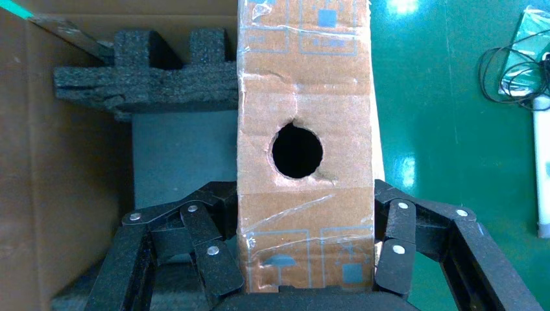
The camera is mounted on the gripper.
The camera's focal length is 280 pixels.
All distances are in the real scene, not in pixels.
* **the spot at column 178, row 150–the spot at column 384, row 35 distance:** 13.0in.
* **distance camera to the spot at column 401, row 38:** 14.7in.
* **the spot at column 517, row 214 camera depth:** 16.1in.
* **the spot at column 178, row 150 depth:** 16.5in.
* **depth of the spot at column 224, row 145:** 16.4in.
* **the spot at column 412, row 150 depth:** 15.3in.
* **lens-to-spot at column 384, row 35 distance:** 14.7in.
